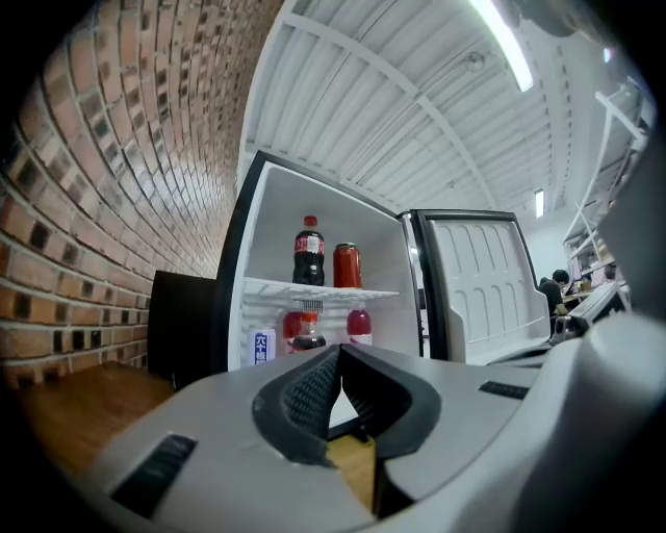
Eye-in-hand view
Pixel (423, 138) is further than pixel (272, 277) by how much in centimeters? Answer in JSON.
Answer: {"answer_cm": 103.8}
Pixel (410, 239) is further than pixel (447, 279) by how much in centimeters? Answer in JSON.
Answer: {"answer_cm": 8.8}
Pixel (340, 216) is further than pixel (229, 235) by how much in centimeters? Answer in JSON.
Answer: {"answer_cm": 20.7}
